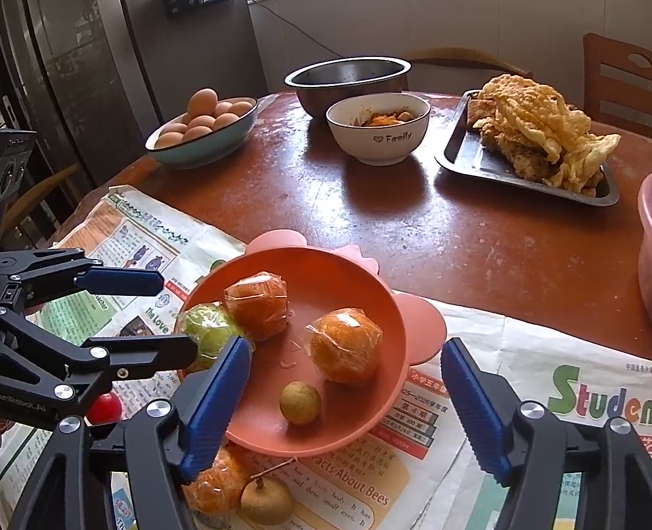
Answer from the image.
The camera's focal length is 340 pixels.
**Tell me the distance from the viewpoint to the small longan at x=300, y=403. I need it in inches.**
6.4 inches

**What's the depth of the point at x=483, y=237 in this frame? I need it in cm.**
25.3 centimetres

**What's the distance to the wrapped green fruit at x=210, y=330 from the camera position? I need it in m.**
0.182 metres

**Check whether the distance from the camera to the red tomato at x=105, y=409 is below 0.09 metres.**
no

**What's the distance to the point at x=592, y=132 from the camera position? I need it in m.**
0.362 metres

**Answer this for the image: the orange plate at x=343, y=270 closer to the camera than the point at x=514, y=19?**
yes

